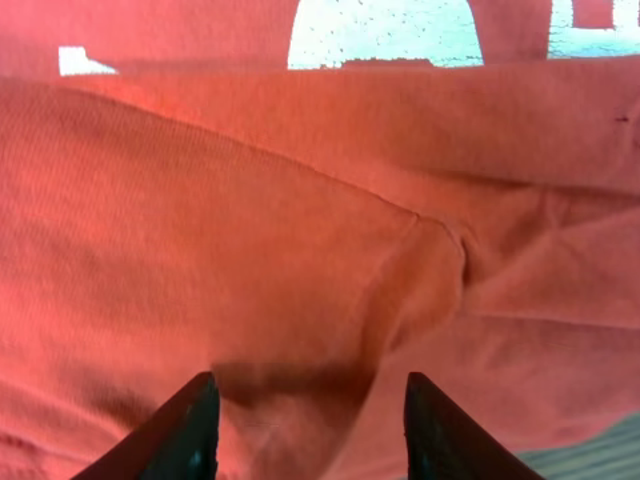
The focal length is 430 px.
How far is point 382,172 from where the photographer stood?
11.2 centimetres

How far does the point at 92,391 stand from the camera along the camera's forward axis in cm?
11.0

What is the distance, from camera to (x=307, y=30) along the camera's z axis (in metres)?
0.108

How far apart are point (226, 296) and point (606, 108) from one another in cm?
11.4

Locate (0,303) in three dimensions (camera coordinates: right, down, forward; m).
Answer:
(-0.078, 0.016, 0.104)

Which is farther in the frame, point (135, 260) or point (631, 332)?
point (631, 332)

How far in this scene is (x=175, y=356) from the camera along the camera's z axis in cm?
11.3

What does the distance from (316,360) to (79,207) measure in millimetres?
72

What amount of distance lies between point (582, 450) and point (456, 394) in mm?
55

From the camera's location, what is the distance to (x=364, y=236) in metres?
0.116

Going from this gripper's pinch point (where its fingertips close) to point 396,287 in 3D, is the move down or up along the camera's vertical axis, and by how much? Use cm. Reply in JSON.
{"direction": "up", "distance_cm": 2.1}

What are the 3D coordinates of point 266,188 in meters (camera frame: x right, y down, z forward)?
(-0.014, -0.013, 0.109)

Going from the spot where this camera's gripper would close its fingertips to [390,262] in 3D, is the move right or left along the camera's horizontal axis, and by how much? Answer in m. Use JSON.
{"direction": "right", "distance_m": 0.021}

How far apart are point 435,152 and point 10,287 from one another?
0.112 m

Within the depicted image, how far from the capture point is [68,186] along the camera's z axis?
0.101 meters

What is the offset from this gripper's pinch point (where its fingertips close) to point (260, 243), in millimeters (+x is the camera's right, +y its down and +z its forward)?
(-13, -33, 17)

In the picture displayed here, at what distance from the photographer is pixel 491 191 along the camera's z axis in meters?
0.118

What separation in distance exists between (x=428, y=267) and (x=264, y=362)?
51mm

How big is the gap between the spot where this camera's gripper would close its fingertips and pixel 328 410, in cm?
3.0

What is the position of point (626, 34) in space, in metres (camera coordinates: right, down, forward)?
(0.085, -0.057, 0.120)

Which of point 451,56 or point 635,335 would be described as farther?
point 635,335

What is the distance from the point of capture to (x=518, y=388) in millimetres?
130

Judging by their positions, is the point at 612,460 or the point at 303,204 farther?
the point at 612,460

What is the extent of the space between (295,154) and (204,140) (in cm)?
2.2

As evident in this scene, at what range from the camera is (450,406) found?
0.251 feet
